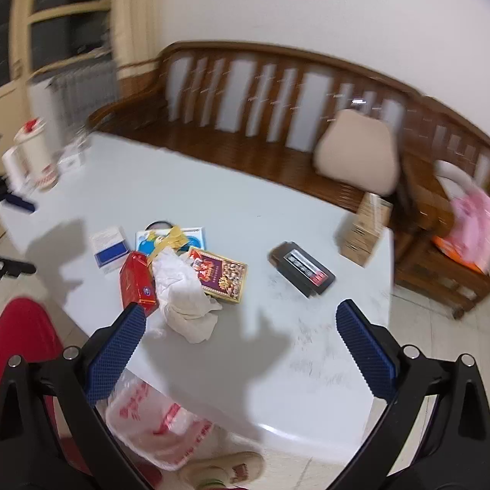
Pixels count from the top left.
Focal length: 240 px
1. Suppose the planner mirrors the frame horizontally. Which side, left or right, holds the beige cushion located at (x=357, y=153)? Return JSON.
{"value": "left"}
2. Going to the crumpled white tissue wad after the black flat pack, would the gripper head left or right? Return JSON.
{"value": "left"}
